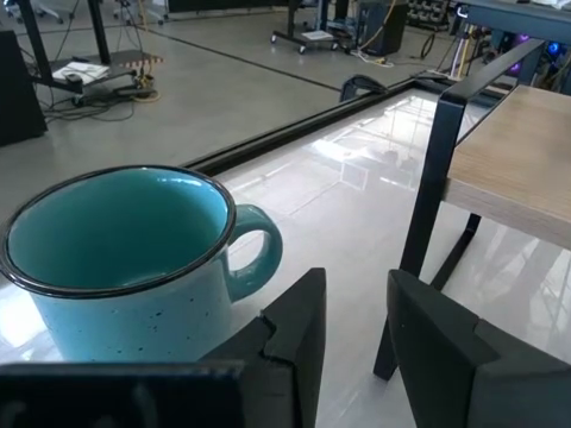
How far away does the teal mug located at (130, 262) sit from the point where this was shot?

around 26.1 centimetres

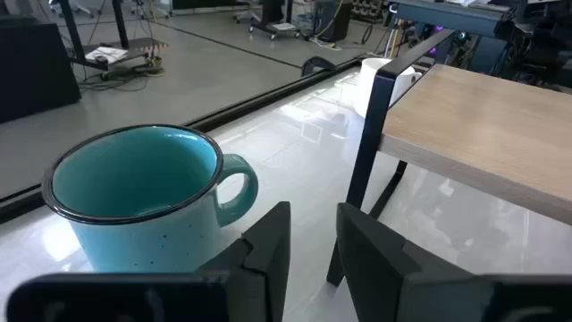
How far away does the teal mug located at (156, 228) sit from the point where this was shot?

around 16.3 centimetres

